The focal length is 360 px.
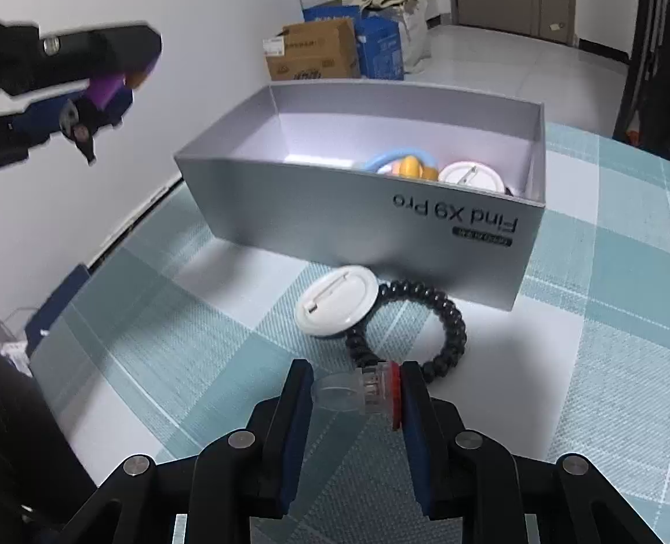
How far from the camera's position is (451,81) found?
127.3 centimetres

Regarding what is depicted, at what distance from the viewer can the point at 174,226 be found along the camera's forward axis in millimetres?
236

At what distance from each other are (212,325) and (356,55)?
3.751 feet

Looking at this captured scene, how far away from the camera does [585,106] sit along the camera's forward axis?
3.414 feet

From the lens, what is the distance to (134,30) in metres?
0.081

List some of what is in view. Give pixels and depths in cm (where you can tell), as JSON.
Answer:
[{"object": "black coiled bracelet", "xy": [454, 334]}, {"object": "white round badge", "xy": [472, 176], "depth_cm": 19.3}, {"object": "small cartoon charm", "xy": [405, 164], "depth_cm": 19.0}]

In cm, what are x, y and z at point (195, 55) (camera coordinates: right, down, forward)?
(-41.9, -63.2, 85.2)

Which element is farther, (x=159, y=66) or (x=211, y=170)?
(x=159, y=66)

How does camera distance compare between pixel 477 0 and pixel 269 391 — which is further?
pixel 477 0

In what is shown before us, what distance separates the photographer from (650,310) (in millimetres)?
126

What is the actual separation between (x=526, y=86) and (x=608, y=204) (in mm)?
1391

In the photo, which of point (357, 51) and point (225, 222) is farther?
point (357, 51)

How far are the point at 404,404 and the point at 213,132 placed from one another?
0.180 metres

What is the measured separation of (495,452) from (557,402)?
0.071 m

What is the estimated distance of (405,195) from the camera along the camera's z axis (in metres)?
0.127

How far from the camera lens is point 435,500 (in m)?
0.060

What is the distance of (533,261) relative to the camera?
0.534 feet

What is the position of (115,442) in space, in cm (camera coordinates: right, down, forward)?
(-11.1, 8.3, 13.8)
